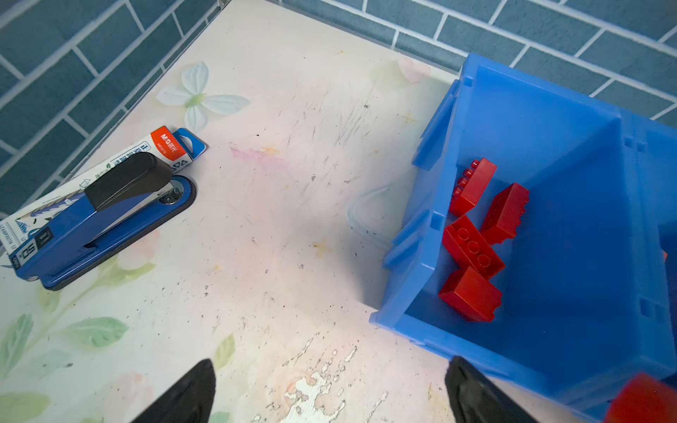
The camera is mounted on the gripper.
Input: How far ahead along the tool axis is the dark blue stapler at x=137, y=196 from the TCP? Say it as you would aloud.
Output: Six inches
Input: Am I supposed to move up or down in my camera frame to point at the dark blue stapler at x=137, y=196?
Output: Up
Input: Is the dark blue stapler at x=137, y=196 on the left or right of the gripper as seen in the photo?
Output: Left
